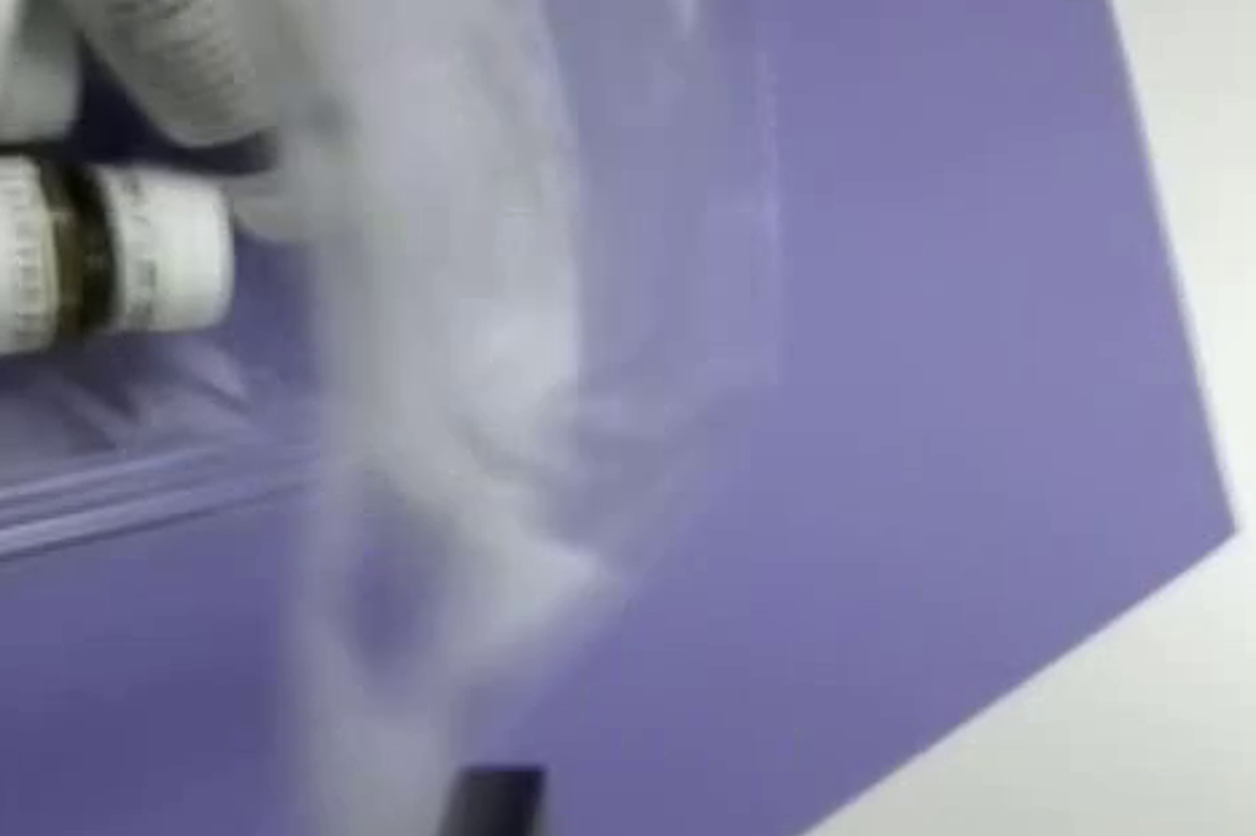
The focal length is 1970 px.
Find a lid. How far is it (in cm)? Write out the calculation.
Position in the image: (162, 208)
Edges: (155, 170), (180, 332)
Apparent size = sqrt((180 - 155)**2 + (332 - 170)**2) = 164 px
Real size ~ 2.0 cm
Depth = focal length * real size / apparent size = 1970 * 2.0 / 164 = 24.0 cm
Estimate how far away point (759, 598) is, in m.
0.33
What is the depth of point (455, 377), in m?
0.30
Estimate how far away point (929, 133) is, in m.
0.34
